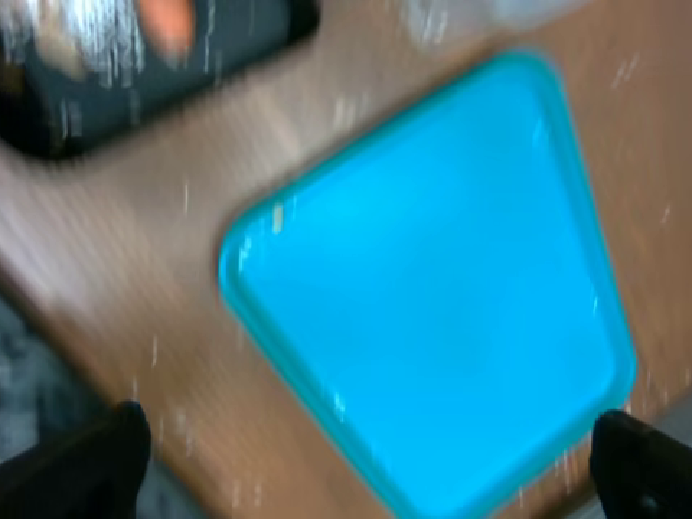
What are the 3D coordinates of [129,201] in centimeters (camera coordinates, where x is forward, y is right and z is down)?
(30.4, -13.7, -3.7)

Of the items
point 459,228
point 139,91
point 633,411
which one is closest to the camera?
point 139,91

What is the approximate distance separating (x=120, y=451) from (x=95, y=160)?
250 millimetres

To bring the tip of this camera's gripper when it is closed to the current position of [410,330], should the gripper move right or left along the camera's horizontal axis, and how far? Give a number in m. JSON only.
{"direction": "right", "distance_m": 0.051}

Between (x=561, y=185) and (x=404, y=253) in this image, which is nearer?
(x=404, y=253)

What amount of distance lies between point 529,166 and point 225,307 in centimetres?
27.1

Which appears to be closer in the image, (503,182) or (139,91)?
(139,91)

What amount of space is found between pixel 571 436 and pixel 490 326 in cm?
20.5

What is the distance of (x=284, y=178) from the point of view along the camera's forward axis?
330 millimetres

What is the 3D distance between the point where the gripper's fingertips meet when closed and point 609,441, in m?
0.046

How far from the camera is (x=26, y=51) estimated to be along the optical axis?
262 millimetres

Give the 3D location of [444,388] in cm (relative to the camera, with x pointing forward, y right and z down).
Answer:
(43.4, 9.3, 12.1)

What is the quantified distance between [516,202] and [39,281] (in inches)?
14.03

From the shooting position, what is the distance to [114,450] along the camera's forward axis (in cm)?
8.5

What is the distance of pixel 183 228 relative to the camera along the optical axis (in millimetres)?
320

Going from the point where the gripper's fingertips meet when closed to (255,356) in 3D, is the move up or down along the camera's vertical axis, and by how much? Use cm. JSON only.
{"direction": "down", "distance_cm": 4.1}

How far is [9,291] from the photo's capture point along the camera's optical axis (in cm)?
29.9

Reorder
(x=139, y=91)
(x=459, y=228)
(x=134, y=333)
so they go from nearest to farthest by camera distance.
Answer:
1. (x=139, y=91)
2. (x=134, y=333)
3. (x=459, y=228)

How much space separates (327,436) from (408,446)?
0.282ft

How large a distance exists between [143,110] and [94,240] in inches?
3.45

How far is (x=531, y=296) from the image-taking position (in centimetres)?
43.3

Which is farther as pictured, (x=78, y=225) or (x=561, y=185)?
(x=561, y=185)

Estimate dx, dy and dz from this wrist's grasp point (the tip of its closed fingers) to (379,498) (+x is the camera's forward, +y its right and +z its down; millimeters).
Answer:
(359, 29, 199)

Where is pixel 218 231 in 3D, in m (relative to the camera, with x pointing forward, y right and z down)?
(0.327, -0.087, -0.019)

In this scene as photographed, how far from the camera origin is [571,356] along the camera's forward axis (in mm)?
479

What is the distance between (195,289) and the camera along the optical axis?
1.099 feet

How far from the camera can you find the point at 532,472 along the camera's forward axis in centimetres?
51.4
